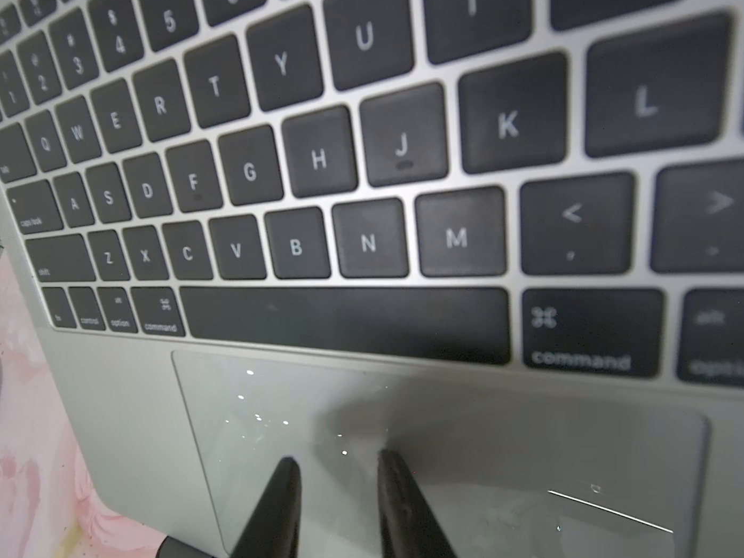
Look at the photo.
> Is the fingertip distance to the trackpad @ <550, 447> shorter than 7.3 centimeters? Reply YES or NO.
YES
